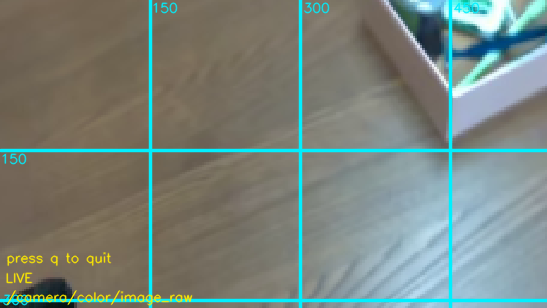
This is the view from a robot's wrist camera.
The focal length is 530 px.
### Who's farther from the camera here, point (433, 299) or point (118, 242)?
point (118, 242)

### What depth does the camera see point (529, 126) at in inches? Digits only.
20.2

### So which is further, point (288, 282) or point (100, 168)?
point (100, 168)

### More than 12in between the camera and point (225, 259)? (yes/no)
yes

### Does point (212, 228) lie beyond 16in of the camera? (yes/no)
yes

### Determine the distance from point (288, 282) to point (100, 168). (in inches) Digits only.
10.0

